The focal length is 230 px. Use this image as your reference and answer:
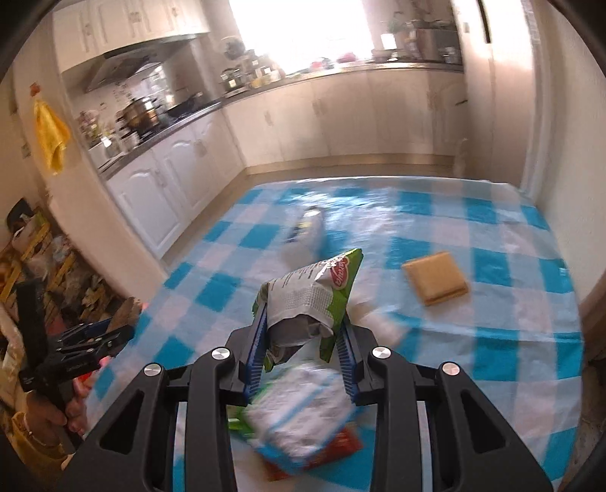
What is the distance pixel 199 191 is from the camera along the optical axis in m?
1.614

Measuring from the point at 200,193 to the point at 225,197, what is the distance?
289 mm

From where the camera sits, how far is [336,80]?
4.210 ft

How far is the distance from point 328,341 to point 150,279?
49.56 inches

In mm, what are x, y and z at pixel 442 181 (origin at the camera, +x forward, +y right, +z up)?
(337, 234, 119)

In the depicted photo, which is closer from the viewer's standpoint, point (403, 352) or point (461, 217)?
point (403, 352)

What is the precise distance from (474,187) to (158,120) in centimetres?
191.0

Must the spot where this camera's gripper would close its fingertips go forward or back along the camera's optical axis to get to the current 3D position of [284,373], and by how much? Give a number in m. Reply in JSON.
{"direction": "forward", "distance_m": 0.052}

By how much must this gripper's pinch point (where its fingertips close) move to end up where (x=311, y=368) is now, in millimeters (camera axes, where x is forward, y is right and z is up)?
(54, 4, -65)

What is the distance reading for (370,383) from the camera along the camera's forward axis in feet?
0.218

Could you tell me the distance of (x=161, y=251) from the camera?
53.28 inches

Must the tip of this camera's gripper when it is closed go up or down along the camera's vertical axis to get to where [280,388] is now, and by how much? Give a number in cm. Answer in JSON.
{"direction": "down", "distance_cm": 7.5}

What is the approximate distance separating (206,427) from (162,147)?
5.518 feet

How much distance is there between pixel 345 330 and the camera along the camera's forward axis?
0.093 metres

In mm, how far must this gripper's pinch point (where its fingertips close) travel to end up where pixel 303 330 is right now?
33

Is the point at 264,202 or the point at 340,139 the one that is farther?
the point at 340,139

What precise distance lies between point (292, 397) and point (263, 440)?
4.3cm

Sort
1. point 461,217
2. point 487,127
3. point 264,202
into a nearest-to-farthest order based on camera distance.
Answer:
point 461,217 < point 264,202 < point 487,127

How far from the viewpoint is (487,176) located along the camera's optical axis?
74.4cm

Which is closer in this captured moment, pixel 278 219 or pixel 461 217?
pixel 461 217

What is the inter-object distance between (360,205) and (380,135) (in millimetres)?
1442

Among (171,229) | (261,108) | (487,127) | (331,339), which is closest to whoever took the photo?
(331,339)

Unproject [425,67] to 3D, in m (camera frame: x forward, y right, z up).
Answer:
(0.993, 0.770, 1.182)

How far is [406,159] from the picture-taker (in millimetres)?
1547

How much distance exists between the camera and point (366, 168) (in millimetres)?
1655

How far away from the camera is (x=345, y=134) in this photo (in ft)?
5.174

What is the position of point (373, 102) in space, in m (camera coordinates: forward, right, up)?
(1.324, 0.472, 1.027)
